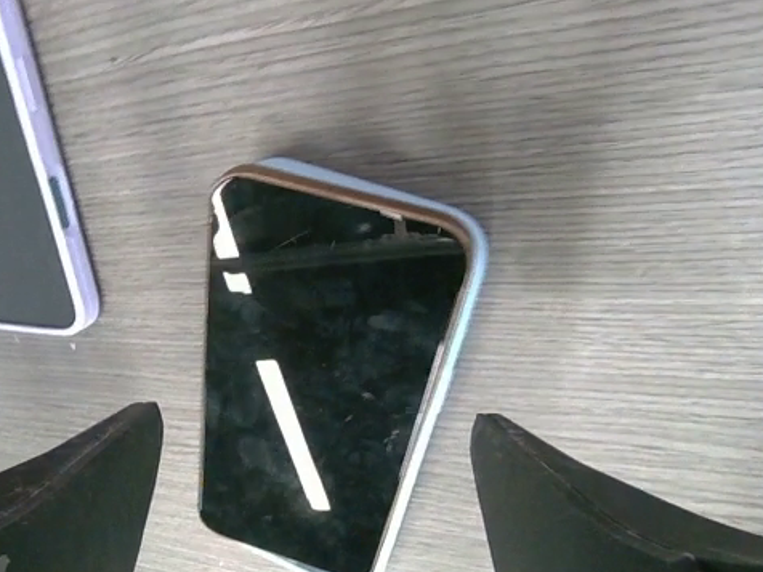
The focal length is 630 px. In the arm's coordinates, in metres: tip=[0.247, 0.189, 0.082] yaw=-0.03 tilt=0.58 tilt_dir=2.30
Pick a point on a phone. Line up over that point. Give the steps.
Phone: at (345, 277)
Spot straight below the gripper: (381, 342)
Offset right in the image ≈ -0.012 m
Offset up in the image ≈ 0.020 m
Image right, in the arm's axes = (cos(yaw), sin(yaw)) = (cos(-0.03), sin(-0.03)) = (1.000, -0.030)
Image up, in the arm's axes = (-sin(yaw), cos(yaw)) = (0.030, 1.000)
Move = offset right × image right + offset up × image up = -0.012 × (1.000, -0.030) + 0.020 × (0.030, 1.000) = (-0.011, 0.020) m
Goal = tip + move = (0.247, 0.189) + (-0.011, 0.020) = (0.236, 0.209) m
Length of the move = √((-0.011)² + 0.020²) = 0.023 m
Already lined up (within 0.02 m)? 0.023 ≥ 0.02, so no
